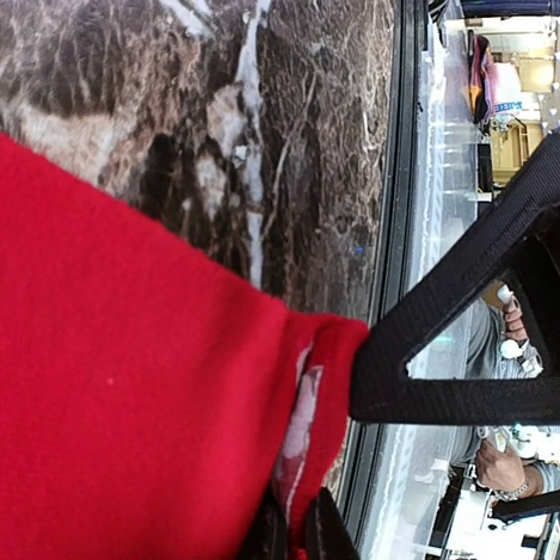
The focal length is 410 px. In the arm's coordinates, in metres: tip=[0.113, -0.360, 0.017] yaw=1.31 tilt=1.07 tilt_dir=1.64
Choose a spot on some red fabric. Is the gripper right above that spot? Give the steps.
Red fabric: pixel (106, 379)
Spot straight below the gripper: (287, 499)
Gap right in the picture ≈ -0.043 m
Gap up in the picture ≈ 0.044 m
Picture right, in the arm's axes = (cos(yaw), sin(yaw)) = (cos(1.31), sin(1.31)) = (0.258, 0.966)
Picture up, in the arm's axes = (-sin(yaw), cos(yaw)) = (-0.966, 0.258)
Move = gap right * picture right + gap up * picture up = -0.043 * (0.258, 0.966) + 0.044 * (-0.966, 0.258) = (-0.054, -0.030) m
Target = tip + move = (0.113, -0.360) + (-0.054, -0.030) = (0.059, -0.390) m
Distance to move = sqrt((-0.054)^2 + (-0.030)^2) = 0.062 m
Lined up (within 0.02 m)? 0.062 >= 0.02, so no
